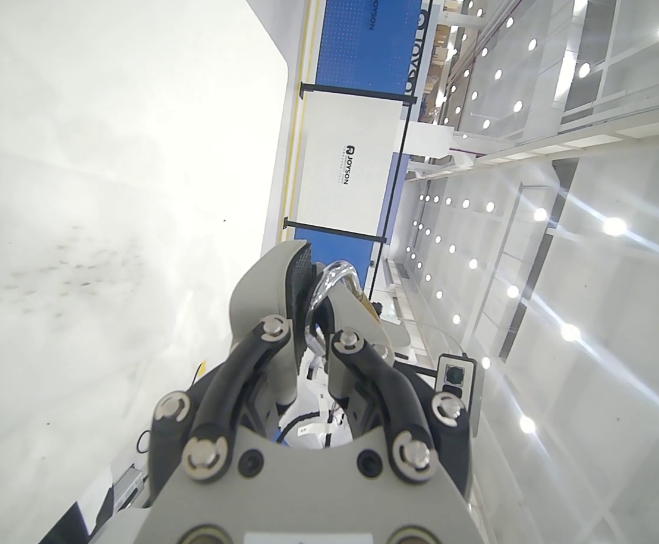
farther object (the surface at (584, 204) | the surface at (487, 280)) - the surface at (487, 280)
the surface at (583, 225) rearward offset from the surface at (209, 181) - 642 cm
the surface at (617, 204) depth - 600 cm
the surface at (494, 251) depth estimate - 862 cm
